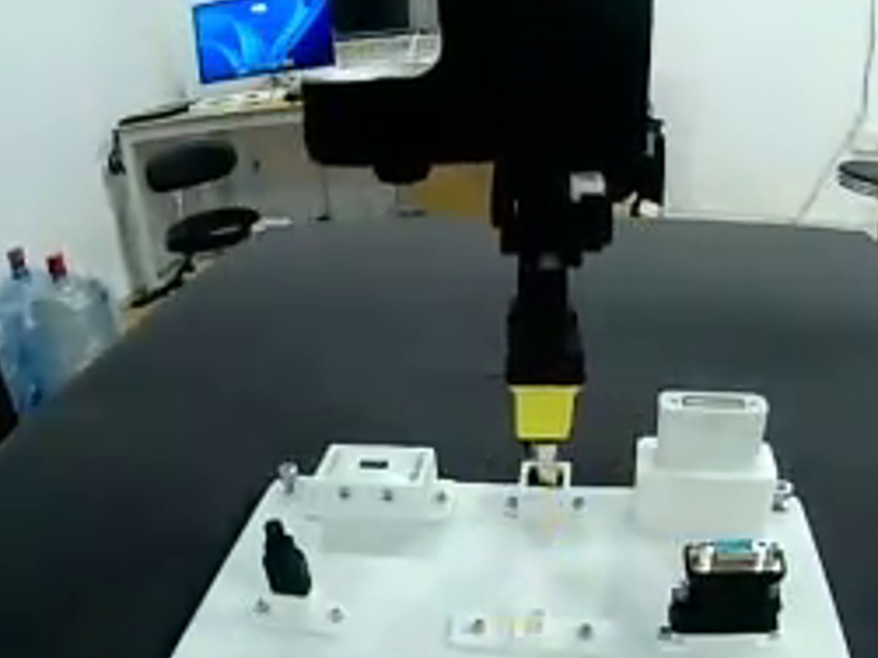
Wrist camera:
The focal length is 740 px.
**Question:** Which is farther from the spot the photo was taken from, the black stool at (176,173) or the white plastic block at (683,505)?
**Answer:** the black stool

